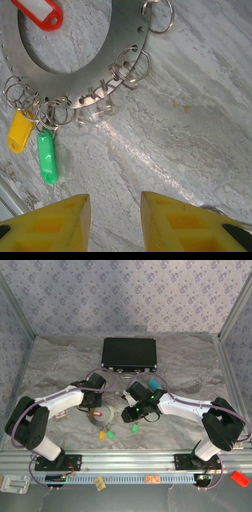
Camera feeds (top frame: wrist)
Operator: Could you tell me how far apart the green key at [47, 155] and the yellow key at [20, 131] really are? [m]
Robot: Approximately 0.039 meters.
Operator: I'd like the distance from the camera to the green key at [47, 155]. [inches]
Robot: Approximately 7.1 inches.
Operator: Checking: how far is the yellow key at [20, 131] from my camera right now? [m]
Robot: Approximately 0.194 meters.
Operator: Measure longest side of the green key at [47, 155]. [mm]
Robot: Approximately 50 millimeters.
